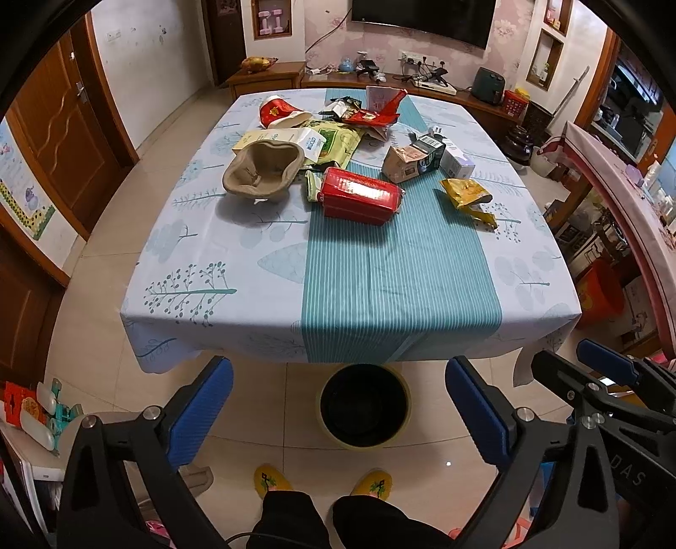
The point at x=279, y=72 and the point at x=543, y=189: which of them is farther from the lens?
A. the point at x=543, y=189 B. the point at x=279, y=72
A
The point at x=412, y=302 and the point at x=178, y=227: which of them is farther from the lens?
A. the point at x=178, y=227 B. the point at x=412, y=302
A
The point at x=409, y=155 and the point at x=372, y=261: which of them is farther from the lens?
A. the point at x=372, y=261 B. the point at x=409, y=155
B
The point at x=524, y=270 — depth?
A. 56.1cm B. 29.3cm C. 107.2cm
B
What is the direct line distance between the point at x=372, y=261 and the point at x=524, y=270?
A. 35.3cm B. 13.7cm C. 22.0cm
C
